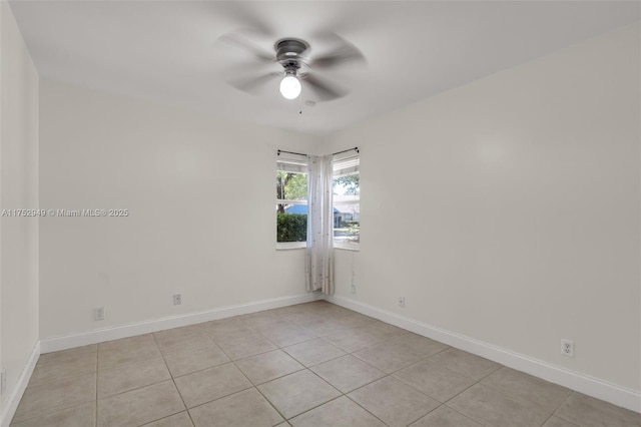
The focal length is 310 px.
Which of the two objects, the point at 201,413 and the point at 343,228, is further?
the point at 343,228

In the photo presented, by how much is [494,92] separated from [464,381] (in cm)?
244

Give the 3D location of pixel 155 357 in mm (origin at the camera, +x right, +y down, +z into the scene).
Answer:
(-1493, 1303, 2803)

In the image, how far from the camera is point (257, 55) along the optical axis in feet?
7.52

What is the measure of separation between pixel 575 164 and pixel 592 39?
0.88 m

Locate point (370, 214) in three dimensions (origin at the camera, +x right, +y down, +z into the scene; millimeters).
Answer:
(648, 7, 4039)

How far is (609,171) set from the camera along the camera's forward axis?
2.14 m

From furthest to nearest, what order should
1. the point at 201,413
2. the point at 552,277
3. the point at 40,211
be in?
the point at 40,211 → the point at 552,277 → the point at 201,413

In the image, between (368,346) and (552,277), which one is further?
(368,346)

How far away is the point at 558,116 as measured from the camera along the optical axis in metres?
2.37

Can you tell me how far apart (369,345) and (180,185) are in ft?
8.98

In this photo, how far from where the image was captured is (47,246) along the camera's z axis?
2902mm

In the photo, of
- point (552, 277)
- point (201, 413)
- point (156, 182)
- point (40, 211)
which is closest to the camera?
point (201, 413)

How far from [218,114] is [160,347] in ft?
8.79

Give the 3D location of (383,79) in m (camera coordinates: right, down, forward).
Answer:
(0.57, -1.23, 2.84)

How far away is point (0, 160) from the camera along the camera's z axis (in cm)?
178

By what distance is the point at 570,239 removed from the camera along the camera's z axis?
2.32 metres

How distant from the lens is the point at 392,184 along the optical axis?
12.2 feet

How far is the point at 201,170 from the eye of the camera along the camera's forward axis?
3.78 m

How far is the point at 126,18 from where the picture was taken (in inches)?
77.9

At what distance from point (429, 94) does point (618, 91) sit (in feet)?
4.85

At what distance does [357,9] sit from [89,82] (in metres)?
2.64
